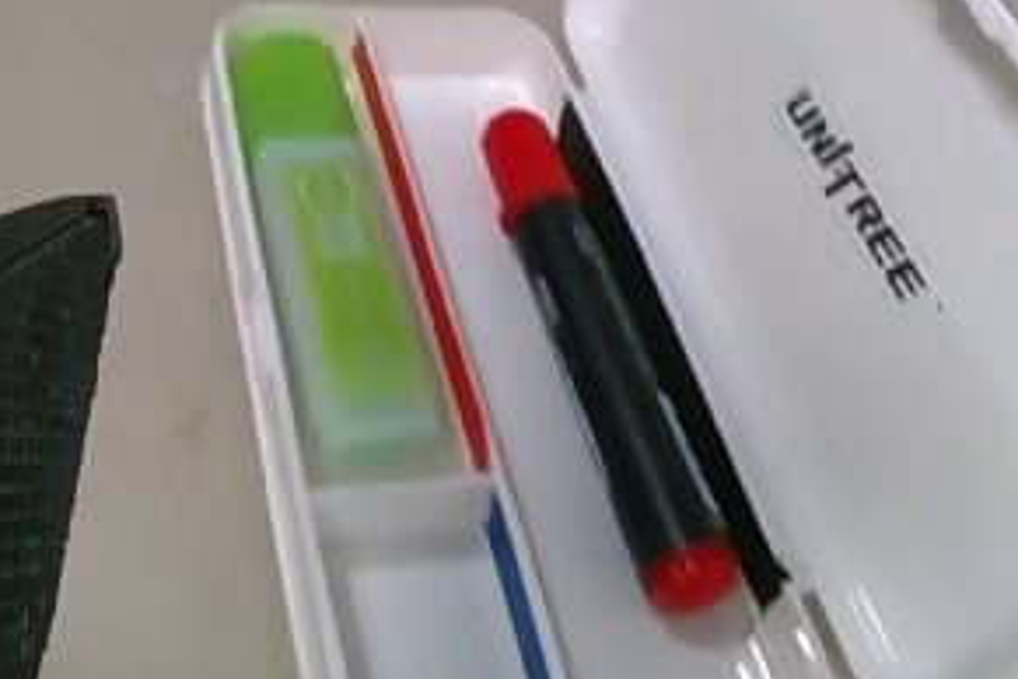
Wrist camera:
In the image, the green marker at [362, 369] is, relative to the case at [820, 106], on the left.
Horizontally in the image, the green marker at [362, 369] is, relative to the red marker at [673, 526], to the left.
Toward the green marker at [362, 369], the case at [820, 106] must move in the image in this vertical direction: down.
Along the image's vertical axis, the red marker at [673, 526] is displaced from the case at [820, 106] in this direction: down.
